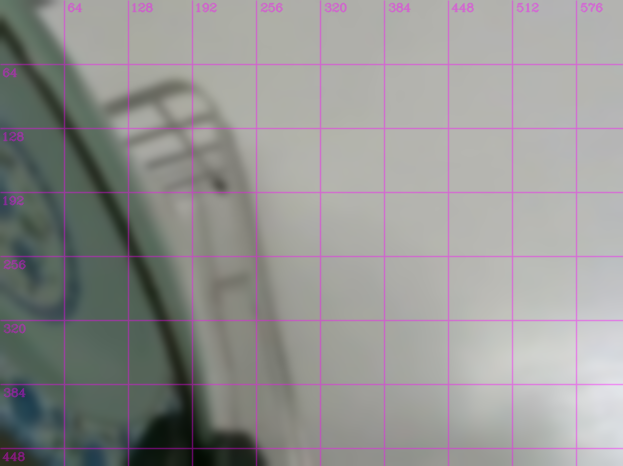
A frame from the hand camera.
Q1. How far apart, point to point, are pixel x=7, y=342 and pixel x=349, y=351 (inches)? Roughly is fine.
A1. Around 12 in

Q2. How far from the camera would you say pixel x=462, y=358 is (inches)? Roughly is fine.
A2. Around 19 in

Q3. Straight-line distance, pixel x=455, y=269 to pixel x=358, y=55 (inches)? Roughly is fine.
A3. Around 5 in

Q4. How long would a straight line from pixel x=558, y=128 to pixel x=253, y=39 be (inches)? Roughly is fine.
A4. Around 7 in

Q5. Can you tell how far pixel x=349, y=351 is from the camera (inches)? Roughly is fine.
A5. Around 19 in

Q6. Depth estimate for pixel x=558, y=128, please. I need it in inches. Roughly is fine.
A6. Around 19 in

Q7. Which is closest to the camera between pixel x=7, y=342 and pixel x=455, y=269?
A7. Pixel x=7, y=342

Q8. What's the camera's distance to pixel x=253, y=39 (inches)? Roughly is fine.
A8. Around 21 in

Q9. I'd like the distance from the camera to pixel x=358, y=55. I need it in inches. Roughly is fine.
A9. Around 21 in

